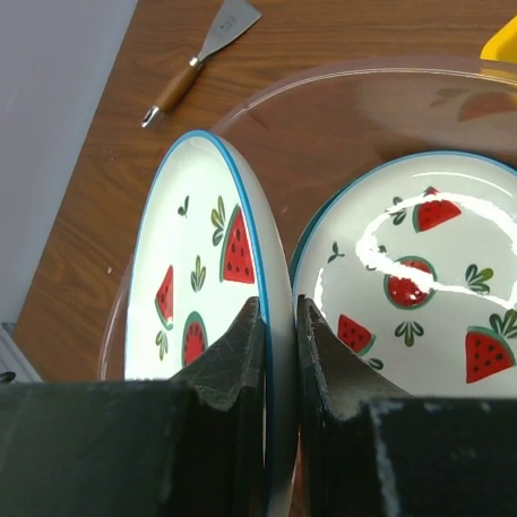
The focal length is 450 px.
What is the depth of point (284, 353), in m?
0.11
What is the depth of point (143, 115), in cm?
69.2
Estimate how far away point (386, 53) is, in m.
0.45
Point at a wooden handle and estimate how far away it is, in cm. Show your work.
Location: (181, 82)
Edges: (159, 110), (198, 61)
Size in the image = √((198 - 159)² + (110 - 61)²) = 63 px
True size ≈ 8.6 cm
Distance = focal length · true size / size in the image = 450 · 8.6 / 63 = 61.4 cm
